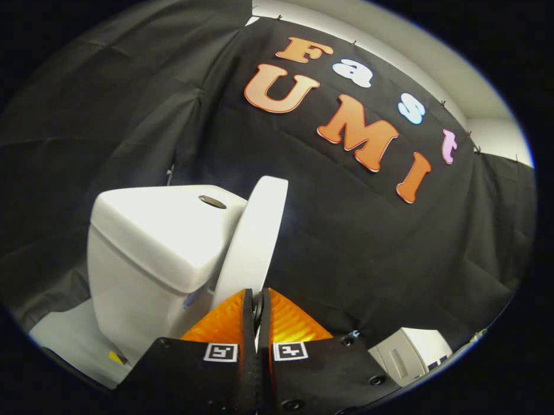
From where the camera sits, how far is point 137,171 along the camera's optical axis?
0.784 m

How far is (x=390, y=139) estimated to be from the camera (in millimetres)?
943

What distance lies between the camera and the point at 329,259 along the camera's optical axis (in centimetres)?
105.3

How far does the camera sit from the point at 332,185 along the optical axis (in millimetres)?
995

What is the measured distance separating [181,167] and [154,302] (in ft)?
3.423

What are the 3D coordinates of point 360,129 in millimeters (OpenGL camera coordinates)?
(479, 501, -938)

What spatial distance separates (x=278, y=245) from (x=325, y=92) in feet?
3.483

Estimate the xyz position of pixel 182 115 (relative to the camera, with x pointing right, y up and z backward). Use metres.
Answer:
(-0.515, 0.612, -0.889)

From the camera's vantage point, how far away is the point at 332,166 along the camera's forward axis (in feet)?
3.216

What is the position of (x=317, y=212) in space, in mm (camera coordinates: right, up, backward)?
(218, -28, -1018)

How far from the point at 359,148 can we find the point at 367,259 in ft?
2.421

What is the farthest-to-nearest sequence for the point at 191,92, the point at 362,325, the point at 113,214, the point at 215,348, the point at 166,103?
the point at 362,325
the point at 191,92
the point at 166,103
the point at 113,214
the point at 215,348

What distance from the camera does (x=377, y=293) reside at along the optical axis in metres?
1.081

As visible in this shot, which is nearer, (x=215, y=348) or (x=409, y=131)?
(x=215, y=348)

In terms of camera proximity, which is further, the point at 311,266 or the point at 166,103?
the point at 311,266

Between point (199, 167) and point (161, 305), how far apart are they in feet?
3.313

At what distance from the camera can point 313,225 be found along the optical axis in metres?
1.027

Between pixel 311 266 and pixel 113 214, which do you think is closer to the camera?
pixel 113 214

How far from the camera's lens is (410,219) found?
101.3 centimetres

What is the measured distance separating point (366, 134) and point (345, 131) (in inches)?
5.05

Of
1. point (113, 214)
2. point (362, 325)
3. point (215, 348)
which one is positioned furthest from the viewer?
point (362, 325)

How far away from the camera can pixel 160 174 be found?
0.954 meters

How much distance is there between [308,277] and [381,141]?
3.318 ft
